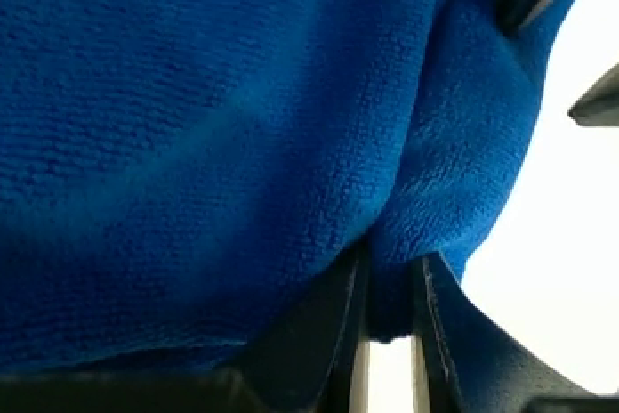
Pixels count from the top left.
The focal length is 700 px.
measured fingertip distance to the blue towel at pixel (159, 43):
6.8 centimeters
